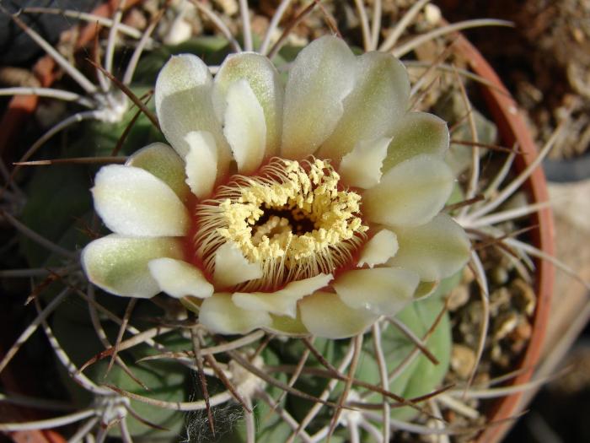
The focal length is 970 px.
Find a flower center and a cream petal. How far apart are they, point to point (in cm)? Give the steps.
Flower center: at (282, 222), depth ≈ 16.3 cm
Cream petal: at (316, 94), depth ≈ 14.8 cm
Offset in the image plane ≈ 2.0 cm
Depth offset = 16.3 − 14.8 = 1.5 cm
Distance = √(offset in the image plane² + depth offset²) = √(2.0² + 1.5²) = 2.5 cm
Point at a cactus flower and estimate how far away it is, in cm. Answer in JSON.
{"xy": [281, 195], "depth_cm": 15.8}
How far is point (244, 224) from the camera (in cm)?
15.4
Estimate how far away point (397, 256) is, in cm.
14.5
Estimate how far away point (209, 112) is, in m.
0.147
